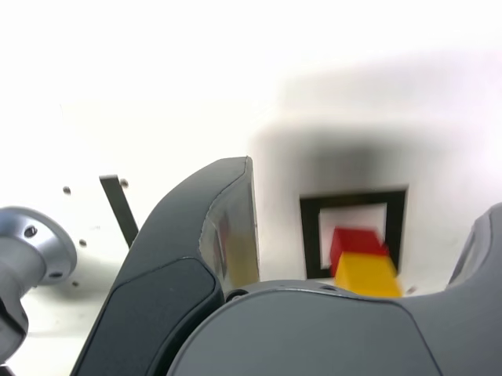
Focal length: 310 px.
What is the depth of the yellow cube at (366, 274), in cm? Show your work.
Physical size ≈ 4.7 cm
Endpoints: (337, 272), (396, 277)
Size in pixels = √((396 − 337)² + (277 − 272)²) = 59 px
Depth = focal length × physical size / size in pixels = 310 × 4.7 / 59 = 24.7 cm
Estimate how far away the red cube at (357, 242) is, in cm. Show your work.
Physical size ≈ 4.9 cm
Endpoints: (329, 253), (378, 234)
Size in pixels = √((378 − 329)² + (253 − 234)²) = 53 px
Depth = focal length × physical size / size in pixels = 310 × 4.9 / 53 = 28.7 cm
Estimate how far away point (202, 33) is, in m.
0.232
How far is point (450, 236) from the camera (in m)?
0.294
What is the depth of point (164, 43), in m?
0.238
